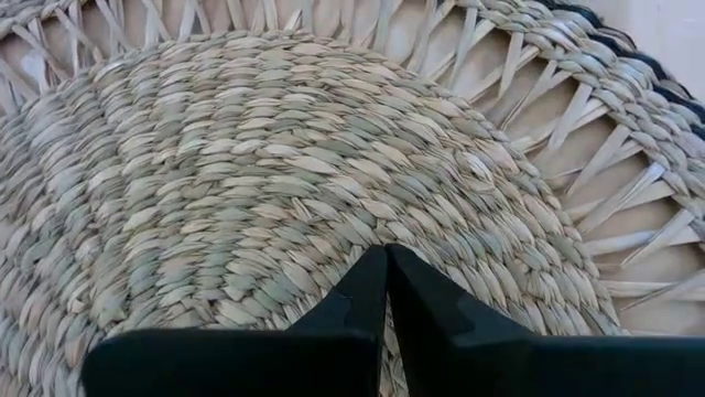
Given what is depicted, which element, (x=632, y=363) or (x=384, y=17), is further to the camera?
(x=384, y=17)

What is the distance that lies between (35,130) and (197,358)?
11.0 cm

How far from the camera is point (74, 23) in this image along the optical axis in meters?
0.110

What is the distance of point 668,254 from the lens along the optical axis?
3.35 inches

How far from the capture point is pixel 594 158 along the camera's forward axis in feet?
0.297

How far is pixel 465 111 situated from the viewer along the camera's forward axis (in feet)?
0.311

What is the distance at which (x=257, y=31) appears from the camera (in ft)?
0.350

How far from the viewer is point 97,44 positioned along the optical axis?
11.0 cm

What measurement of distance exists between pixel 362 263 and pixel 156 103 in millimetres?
75

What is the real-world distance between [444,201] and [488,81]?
3.7 cm

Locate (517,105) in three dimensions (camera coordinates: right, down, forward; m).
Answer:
(0.044, -0.026, 0.096)

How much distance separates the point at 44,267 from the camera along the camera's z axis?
0.096 meters

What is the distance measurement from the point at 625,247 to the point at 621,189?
0.048ft

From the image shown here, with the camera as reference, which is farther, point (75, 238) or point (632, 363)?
point (75, 238)

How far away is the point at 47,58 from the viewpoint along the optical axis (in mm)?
109

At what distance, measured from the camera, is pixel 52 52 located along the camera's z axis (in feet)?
0.363

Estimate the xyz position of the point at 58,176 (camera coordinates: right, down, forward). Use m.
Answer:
(-0.084, -0.007, 0.099)

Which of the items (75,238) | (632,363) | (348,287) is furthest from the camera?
(75,238)

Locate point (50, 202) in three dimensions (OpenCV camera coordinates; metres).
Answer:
(-0.085, 0.000, 0.098)

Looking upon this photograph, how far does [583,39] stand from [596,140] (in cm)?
2.9

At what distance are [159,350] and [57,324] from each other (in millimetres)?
84

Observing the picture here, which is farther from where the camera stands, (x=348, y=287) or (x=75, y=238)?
(x=75, y=238)

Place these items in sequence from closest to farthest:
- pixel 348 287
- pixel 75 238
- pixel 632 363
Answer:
pixel 632 363
pixel 348 287
pixel 75 238
